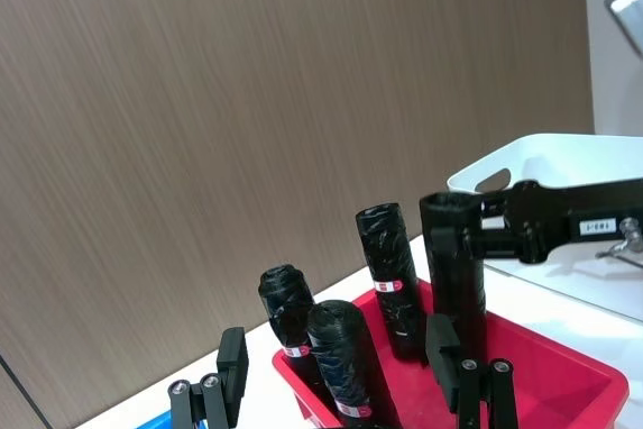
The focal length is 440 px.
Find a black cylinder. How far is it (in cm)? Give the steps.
Location: (342, 345)
Endpoints: (323, 378), (377, 359)
Size in the image = √((377 - 323)² + (378 - 359)²) = 57 px
Physical size ≈ 4.0 cm
Depth = focal length × physical size / size in the image = 440 × 4.0 / 57 = 30.9 cm
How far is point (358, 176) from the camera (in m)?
0.64
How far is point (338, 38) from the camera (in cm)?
58.7
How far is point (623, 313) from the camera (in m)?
0.43
